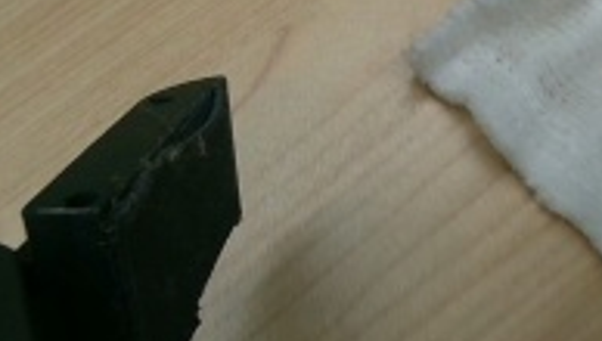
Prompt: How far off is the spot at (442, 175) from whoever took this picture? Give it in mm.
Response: 118

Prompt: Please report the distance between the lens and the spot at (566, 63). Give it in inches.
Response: 4.8

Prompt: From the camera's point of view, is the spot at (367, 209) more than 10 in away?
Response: No.

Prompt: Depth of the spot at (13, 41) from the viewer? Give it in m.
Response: 0.145

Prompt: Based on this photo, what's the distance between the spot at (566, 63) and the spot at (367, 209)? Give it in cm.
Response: 4.8

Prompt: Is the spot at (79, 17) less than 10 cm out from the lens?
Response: No.

